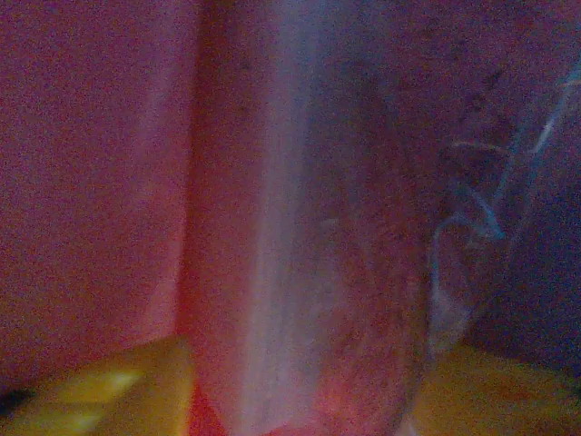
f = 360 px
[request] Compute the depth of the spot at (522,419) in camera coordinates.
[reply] around 55 mm
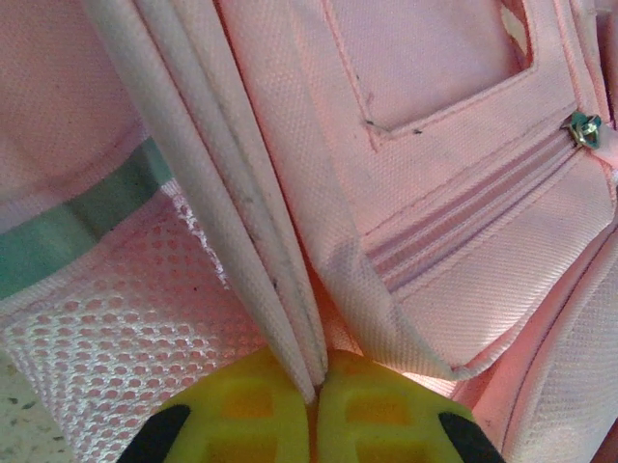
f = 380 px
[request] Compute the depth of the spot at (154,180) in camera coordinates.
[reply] around 90 mm
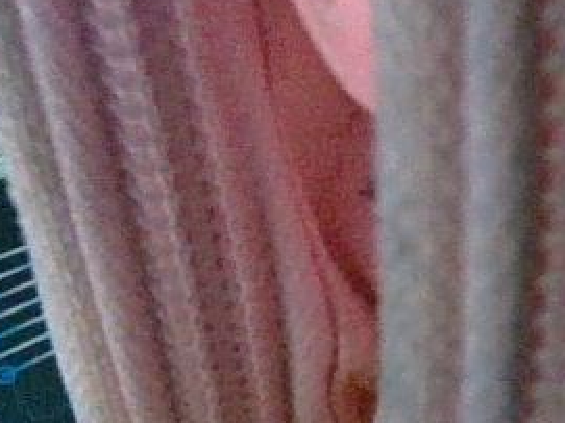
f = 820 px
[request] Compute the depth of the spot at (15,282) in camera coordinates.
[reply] around 863 mm
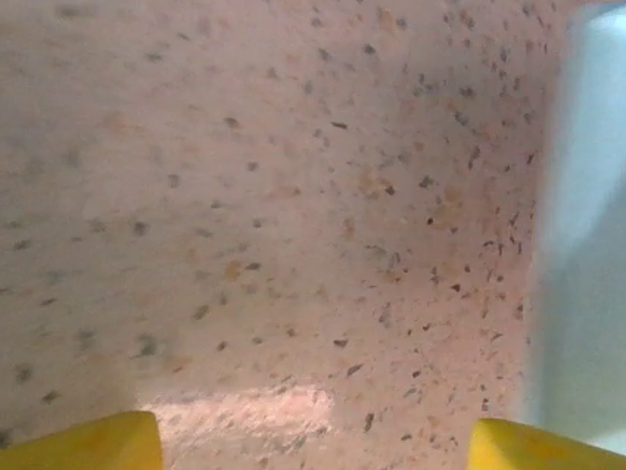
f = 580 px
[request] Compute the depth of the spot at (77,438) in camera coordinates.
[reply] around 80 mm
